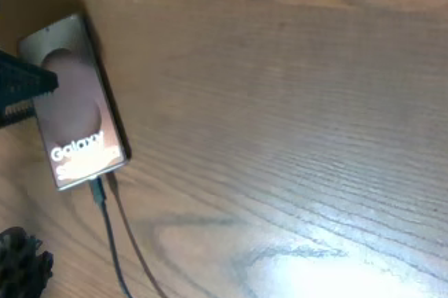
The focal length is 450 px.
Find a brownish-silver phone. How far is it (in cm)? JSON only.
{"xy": [84, 144], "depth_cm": 43.1}
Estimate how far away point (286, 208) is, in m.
0.348
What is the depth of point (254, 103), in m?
0.363
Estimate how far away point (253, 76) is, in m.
0.364
